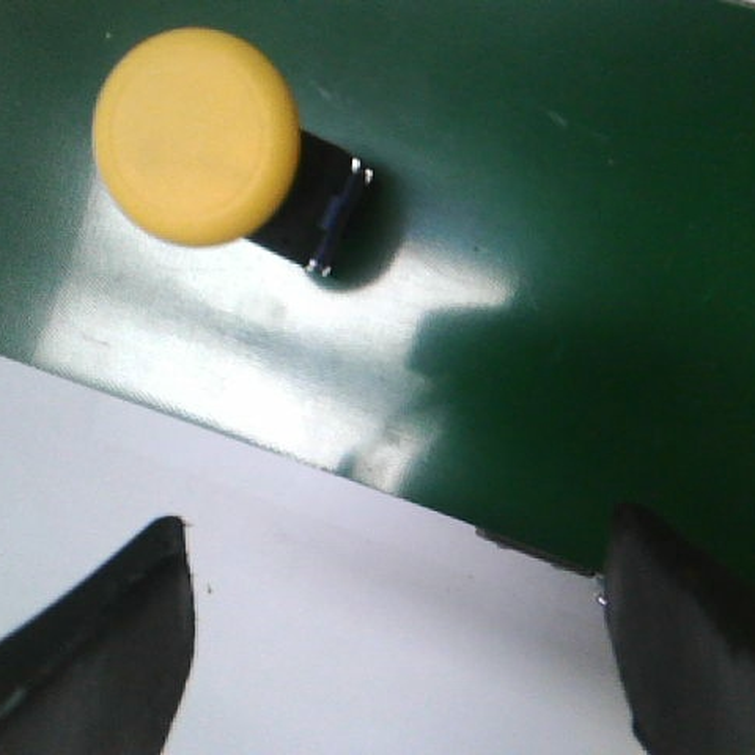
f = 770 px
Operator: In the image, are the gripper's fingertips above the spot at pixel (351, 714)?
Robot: Yes.
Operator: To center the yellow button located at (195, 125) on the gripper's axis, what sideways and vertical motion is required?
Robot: I'd say 3.8 cm left and 6.2 cm up.
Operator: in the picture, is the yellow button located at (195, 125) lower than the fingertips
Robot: No.
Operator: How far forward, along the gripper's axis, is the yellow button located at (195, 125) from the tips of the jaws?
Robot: 4.2 cm from the fingertips.
